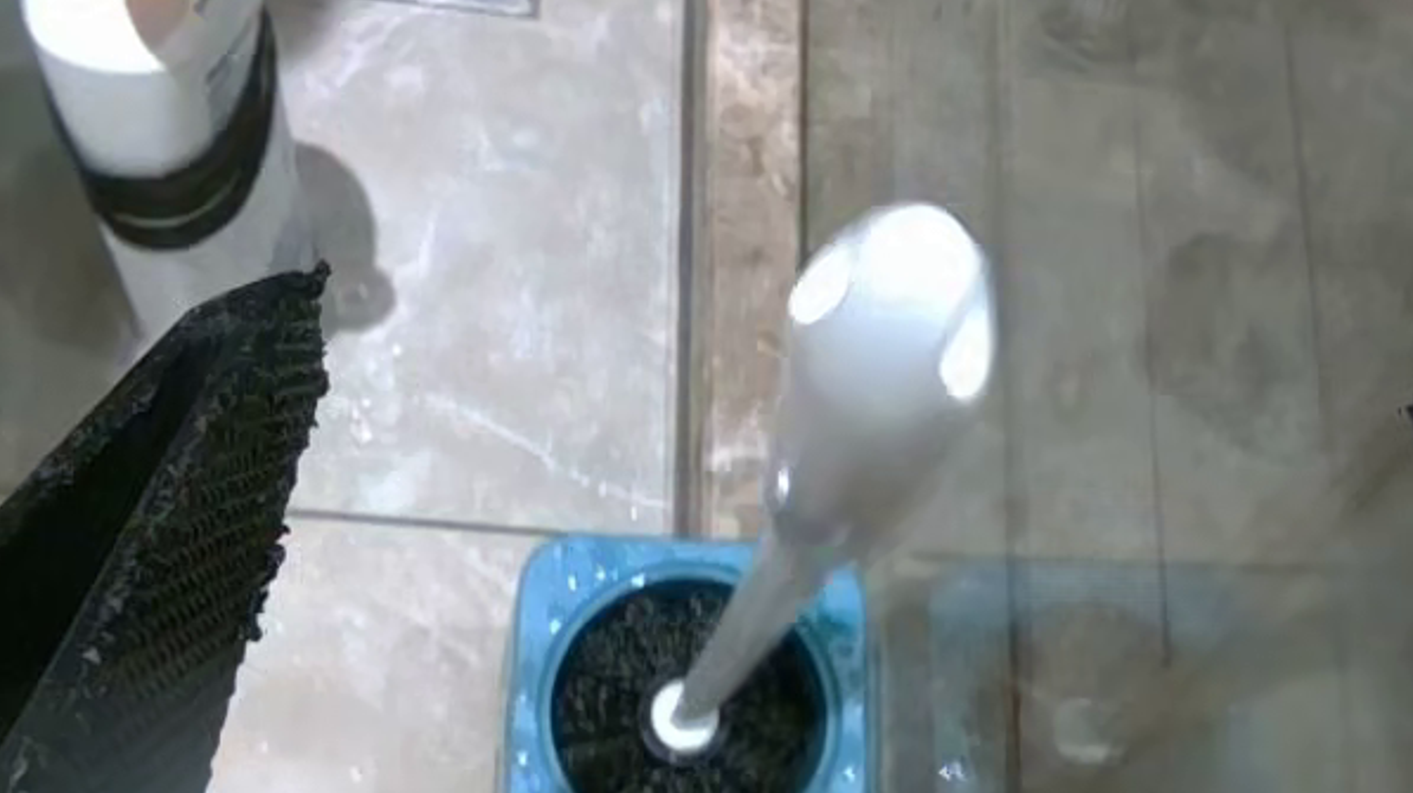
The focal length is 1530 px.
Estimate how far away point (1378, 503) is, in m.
0.674
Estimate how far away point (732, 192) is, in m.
0.630
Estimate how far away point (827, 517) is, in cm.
22.6
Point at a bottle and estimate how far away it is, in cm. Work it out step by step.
Location: (145, 8)
Endpoints: (52, 99), (269, 26)
Size in pixels = sqrt((269 - 52)^2 + (99 - 26)^2) = 229 px
Actual size ≈ 6.5 cm
Distance from the camera = focal length * actual size / size in pixels = 1530 * 6.5 / 229 = 43.4 cm
